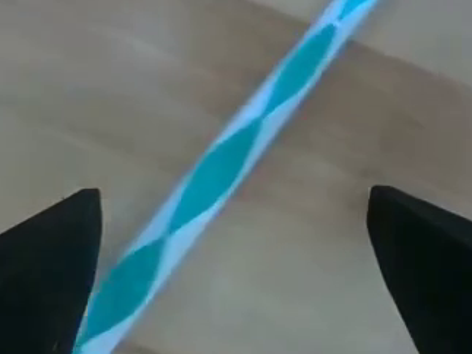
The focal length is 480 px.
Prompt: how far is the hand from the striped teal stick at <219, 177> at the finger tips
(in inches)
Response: 0.5 in

